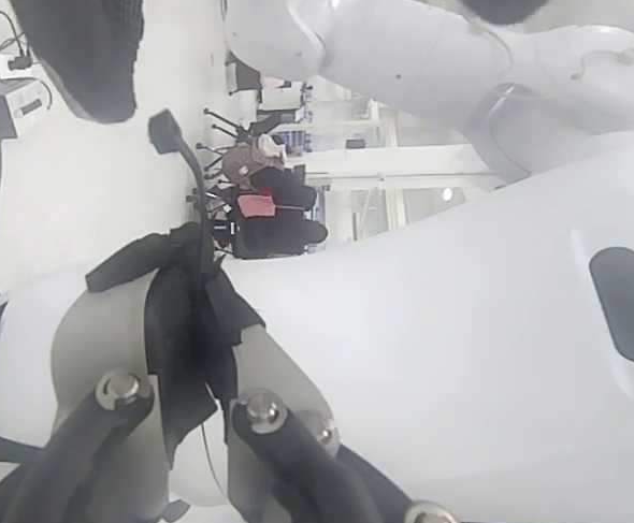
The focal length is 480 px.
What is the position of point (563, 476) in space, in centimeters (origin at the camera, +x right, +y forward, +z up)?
(13.1, 30.5, -12.3)

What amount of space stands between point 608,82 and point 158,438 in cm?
48.3

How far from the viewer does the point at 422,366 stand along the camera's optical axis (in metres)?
0.33

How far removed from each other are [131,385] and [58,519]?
27mm

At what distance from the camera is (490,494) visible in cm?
31.9

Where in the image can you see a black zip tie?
(167,134)

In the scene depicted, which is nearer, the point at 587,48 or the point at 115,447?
the point at 115,447

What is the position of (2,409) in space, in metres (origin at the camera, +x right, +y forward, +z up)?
(-0.264, 0.346, -0.125)

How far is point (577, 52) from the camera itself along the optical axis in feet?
1.56

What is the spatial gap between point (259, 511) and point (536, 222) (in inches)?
12.61

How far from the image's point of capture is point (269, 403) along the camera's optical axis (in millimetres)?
90

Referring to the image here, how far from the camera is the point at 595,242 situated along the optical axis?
342mm

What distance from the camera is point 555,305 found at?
33.0 centimetres

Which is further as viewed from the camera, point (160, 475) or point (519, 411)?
point (519, 411)

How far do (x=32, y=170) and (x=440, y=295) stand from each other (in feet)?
5.64

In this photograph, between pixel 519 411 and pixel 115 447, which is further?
pixel 519 411

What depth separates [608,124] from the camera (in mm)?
467

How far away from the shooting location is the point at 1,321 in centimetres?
39.4
